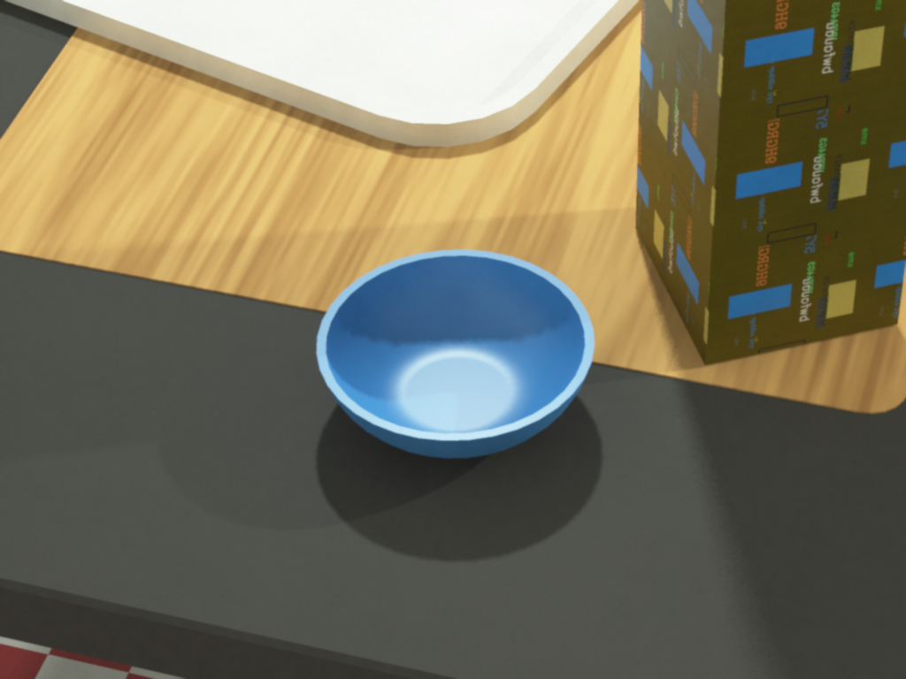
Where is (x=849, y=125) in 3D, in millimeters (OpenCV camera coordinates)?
(124, -67, 767)

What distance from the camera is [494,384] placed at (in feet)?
2.670

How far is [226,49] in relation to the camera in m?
0.941

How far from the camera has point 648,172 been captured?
84.1 centimetres

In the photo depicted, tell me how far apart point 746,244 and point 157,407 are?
0.660 feet

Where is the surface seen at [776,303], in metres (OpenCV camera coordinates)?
(0.107, -0.012, 0.811)

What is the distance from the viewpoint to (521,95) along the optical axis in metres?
0.915

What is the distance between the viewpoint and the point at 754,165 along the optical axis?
2.518ft

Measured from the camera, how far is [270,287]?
0.858m

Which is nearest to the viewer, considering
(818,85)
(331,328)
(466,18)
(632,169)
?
(818,85)

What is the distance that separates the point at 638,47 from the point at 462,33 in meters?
0.069

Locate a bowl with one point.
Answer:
(456, 352)

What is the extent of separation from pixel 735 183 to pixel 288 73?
22.5 cm

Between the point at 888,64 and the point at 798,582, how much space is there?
161 millimetres

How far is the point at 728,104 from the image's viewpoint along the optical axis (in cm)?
74.8

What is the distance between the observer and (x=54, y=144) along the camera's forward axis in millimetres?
920

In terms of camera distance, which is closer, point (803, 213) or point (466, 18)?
point (803, 213)

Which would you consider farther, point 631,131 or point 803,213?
point 631,131
